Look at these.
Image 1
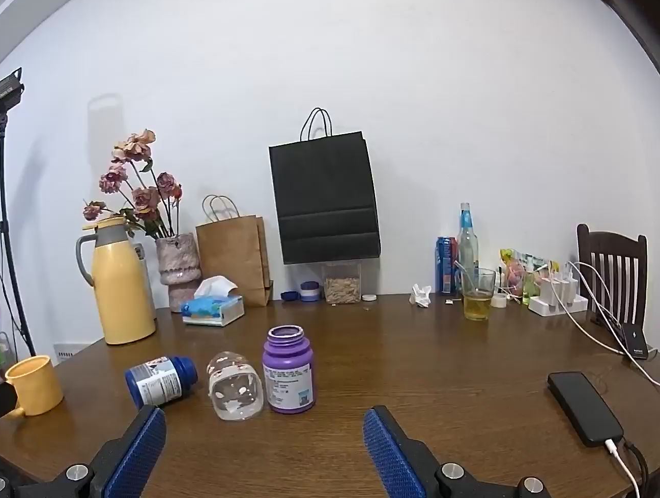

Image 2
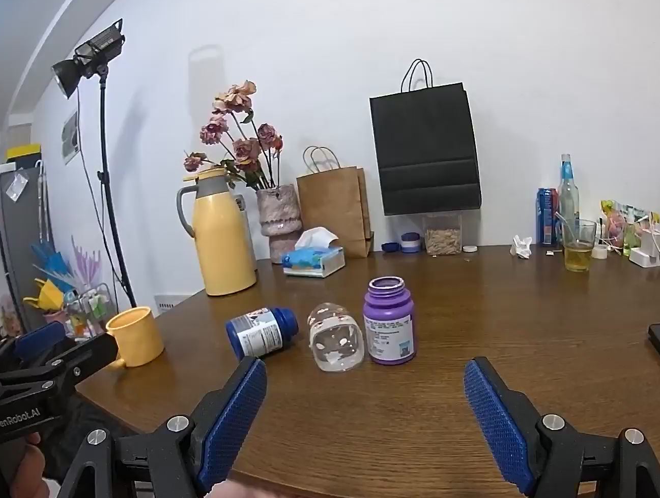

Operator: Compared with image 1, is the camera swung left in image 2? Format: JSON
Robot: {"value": "yes"}
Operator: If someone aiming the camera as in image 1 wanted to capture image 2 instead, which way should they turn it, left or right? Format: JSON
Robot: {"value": "left"}
